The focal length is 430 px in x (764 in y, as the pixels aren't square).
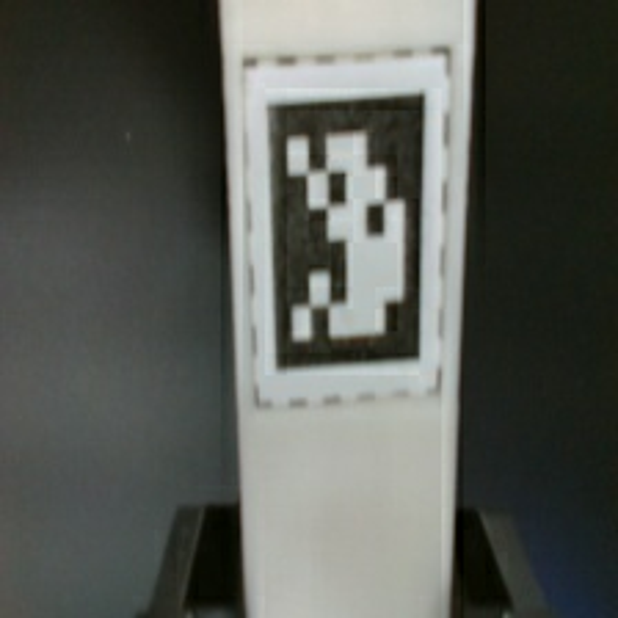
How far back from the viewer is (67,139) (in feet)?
0.284

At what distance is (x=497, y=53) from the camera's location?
10.3 cm

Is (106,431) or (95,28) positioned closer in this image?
(95,28)

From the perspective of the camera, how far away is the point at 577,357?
0.456ft

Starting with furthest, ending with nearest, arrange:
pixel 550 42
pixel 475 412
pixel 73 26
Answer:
pixel 475 412 → pixel 550 42 → pixel 73 26

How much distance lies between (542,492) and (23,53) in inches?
6.55

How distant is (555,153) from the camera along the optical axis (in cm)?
11.5

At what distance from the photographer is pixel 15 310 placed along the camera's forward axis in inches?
3.69

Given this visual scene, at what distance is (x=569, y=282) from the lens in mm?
129

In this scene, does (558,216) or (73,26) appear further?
(558,216)

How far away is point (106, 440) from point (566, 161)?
4.94 inches

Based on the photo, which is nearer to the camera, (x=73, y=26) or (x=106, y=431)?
(x=73, y=26)

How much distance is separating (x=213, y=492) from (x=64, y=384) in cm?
4.0

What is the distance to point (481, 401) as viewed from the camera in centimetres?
13.5

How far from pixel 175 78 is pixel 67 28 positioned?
0.019 meters

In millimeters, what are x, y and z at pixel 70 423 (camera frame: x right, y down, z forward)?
(-58, 16, 105)

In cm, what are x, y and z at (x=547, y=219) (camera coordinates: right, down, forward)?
(6.4, -1.3, 12.0)

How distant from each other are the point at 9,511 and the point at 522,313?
0.461ft

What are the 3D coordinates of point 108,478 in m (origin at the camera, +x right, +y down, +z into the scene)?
(-0.052, 0.025, 0.112)

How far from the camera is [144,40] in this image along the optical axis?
8.5 cm

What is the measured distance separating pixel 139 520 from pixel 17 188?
0.185 feet

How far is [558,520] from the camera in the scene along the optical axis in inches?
6.39

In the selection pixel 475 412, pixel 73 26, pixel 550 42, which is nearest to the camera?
pixel 73 26
